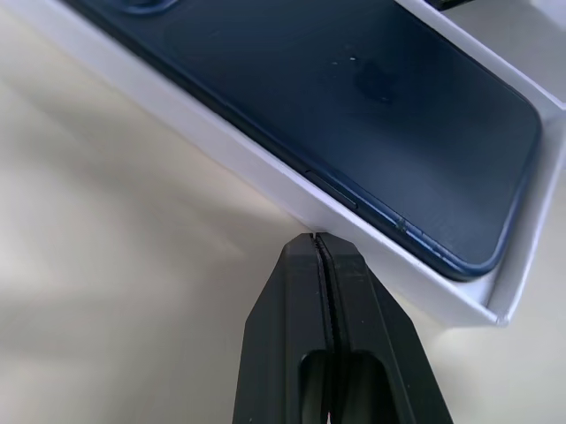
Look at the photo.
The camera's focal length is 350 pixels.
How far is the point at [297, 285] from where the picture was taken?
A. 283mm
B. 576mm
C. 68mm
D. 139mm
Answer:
C.
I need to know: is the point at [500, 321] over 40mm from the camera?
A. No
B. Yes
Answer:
B.
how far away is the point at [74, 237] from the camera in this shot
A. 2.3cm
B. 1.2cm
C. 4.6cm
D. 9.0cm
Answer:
D.
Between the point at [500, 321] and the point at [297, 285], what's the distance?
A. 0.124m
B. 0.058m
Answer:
B.
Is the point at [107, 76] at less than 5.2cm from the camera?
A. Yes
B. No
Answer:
B.
